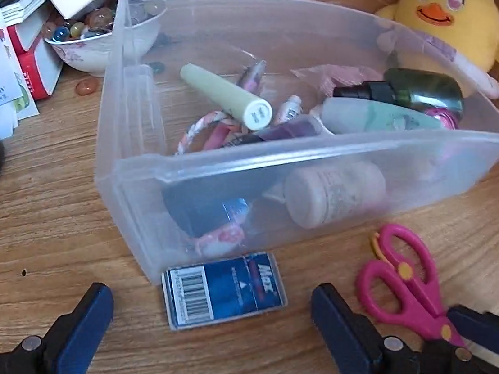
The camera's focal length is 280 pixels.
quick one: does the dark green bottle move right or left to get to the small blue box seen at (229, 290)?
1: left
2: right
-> 1
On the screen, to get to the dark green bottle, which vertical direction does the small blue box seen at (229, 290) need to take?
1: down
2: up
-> 2
